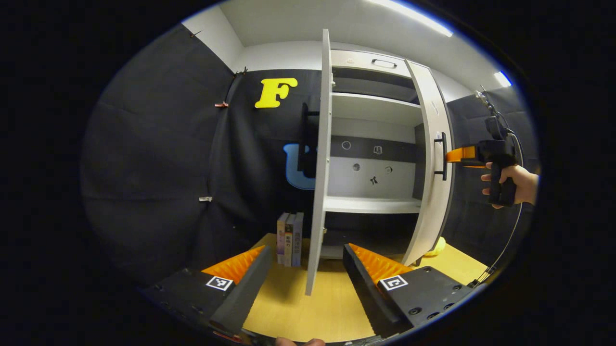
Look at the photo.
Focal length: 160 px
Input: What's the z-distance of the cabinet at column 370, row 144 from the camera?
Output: 74.8 centimeters
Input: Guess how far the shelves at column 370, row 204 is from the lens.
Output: 55.6 centimeters
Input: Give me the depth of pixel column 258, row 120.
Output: 99.8 centimeters
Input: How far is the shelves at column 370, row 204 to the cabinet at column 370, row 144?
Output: 38.0 centimeters
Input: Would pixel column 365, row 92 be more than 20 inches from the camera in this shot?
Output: Yes
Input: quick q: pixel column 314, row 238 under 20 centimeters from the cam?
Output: No
